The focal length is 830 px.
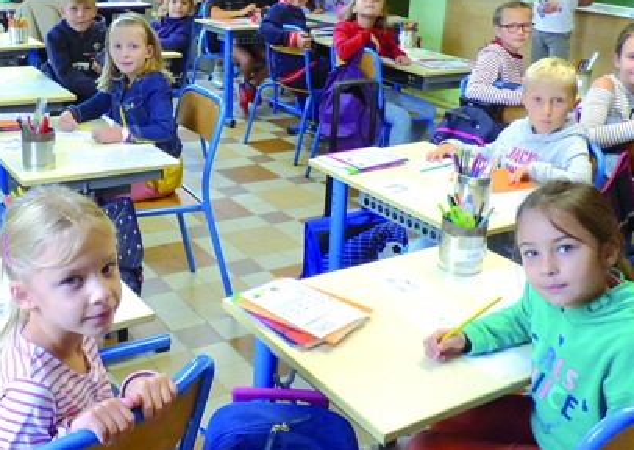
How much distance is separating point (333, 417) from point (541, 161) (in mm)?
1416

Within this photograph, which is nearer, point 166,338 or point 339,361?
point 339,361

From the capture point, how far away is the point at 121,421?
119 centimetres

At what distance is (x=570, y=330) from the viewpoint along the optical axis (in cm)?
158

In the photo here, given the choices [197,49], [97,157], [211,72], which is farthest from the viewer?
[211,72]

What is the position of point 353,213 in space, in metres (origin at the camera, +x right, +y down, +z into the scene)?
(0.13, -0.04, 3.01)

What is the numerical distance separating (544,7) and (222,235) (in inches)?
122

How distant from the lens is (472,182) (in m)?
2.25

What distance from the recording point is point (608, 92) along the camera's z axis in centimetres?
333

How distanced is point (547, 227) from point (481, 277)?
1.71 ft

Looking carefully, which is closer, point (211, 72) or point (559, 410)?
point (559, 410)

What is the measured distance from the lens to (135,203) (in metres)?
3.11

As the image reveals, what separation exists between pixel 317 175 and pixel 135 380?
378cm

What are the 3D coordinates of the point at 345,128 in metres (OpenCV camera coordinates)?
(0.15, -0.49, 4.23)

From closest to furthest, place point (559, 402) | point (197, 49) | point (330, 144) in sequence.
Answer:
point (559, 402) < point (330, 144) < point (197, 49)

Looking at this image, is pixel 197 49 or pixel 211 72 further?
pixel 211 72

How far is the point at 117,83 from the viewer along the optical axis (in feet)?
10.6

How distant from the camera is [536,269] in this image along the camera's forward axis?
1.59 metres

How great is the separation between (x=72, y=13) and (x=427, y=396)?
10.5 ft

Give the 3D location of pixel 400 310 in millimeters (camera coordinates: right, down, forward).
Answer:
(183, 187, 1867)

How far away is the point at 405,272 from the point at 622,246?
1.87ft

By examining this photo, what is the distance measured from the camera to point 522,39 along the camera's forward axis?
4106 mm

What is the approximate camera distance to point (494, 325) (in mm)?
1746
